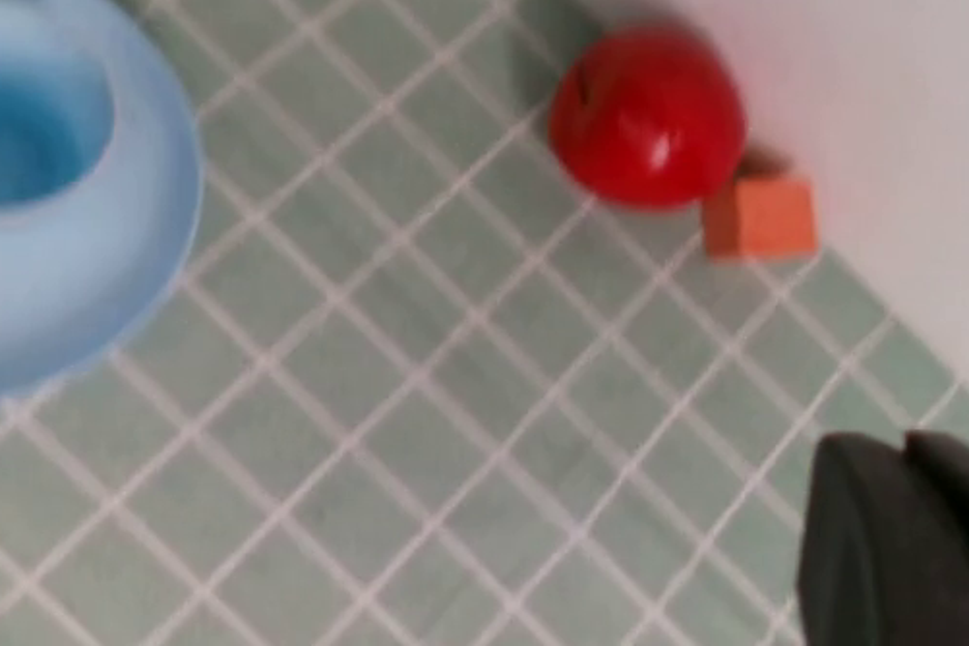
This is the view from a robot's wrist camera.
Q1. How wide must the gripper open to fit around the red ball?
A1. 7.9 centimetres

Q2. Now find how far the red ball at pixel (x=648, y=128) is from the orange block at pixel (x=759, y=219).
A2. 8.4 centimetres

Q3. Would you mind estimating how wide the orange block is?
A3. 4.8 centimetres

